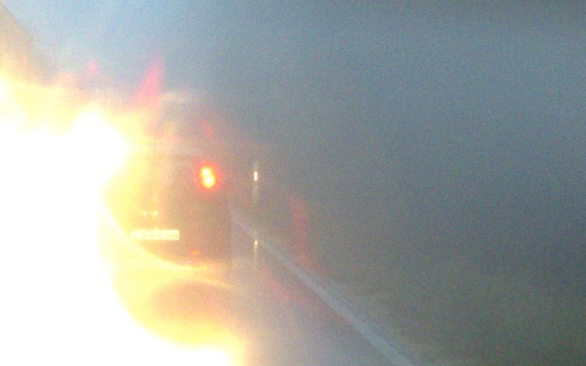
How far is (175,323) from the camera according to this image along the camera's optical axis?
23174 millimetres

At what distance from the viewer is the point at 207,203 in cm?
2320

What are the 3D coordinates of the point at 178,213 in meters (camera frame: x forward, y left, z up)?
(23.19, 1.18, -0.32)

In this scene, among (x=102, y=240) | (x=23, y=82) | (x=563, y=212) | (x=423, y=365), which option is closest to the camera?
(x=423, y=365)

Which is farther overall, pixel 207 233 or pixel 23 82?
pixel 23 82

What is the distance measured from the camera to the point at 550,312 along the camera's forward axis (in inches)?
740

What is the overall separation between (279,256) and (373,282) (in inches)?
39.3

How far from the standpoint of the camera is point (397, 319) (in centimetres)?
1932

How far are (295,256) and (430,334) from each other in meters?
5.86

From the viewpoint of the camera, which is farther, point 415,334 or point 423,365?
point 415,334

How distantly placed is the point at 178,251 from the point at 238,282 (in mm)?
687

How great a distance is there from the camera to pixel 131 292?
75.9 feet

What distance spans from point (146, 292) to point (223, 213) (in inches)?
44.6

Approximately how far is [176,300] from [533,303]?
5.06 metres

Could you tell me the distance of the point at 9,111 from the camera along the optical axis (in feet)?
141

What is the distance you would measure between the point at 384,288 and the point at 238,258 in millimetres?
1572

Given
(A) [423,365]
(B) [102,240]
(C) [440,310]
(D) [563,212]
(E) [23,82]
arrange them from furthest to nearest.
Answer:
(E) [23,82] > (D) [563,212] > (B) [102,240] > (C) [440,310] > (A) [423,365]

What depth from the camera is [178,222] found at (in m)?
23.2

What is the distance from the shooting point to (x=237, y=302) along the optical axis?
23.2 m

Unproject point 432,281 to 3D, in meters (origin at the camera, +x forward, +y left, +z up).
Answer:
(23.35, -1.44, -1.02)

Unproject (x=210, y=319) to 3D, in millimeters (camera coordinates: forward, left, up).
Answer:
(23154, 852, -1398)

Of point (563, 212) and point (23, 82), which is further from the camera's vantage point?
point (23, 82)

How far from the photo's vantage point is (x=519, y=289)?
20.7m
